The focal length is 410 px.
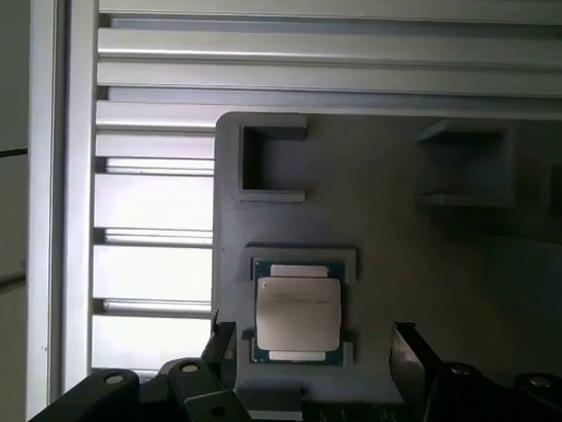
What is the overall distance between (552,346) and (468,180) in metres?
0.103

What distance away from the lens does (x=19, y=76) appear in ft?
3.531

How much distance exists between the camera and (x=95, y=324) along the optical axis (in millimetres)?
228

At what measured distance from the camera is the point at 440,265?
0.218m

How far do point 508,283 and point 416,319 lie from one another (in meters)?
0.052

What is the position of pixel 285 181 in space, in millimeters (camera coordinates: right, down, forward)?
(2, -16, 217)

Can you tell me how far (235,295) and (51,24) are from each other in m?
0.180

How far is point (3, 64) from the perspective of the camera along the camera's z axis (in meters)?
1.076

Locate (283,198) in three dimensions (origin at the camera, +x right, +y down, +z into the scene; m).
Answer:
(0.001, -0.006, 0.180)

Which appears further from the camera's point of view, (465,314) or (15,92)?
(15,92)

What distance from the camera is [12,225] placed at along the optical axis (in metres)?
1.082

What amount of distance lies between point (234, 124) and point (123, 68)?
8.9cm

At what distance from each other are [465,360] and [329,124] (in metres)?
0.148

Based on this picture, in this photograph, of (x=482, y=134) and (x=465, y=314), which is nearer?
(x=482, y=134)

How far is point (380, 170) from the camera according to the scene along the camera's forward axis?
217 millimetres

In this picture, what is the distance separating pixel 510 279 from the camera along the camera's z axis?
0.188 metres

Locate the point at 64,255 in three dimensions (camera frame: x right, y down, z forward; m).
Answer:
(-0.122, 0.025, 0.229)

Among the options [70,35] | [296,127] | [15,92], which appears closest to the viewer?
[296,127]

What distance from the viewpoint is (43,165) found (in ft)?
0.735

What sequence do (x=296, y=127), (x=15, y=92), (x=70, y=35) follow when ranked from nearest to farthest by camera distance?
(x=296, y=127)
(x=70, y=35)
(x=15, y=92)

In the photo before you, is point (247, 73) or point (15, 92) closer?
point (247, 73)

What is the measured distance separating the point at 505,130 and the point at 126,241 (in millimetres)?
200

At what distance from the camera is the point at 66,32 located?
0.228 meters
